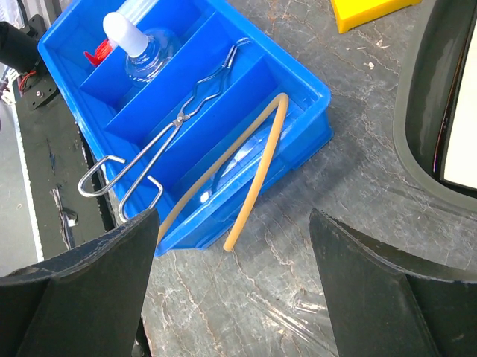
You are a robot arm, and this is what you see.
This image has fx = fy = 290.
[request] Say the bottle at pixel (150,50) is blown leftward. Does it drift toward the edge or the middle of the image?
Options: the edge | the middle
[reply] the edge
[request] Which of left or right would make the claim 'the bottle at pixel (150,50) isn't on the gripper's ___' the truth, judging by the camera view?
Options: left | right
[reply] right
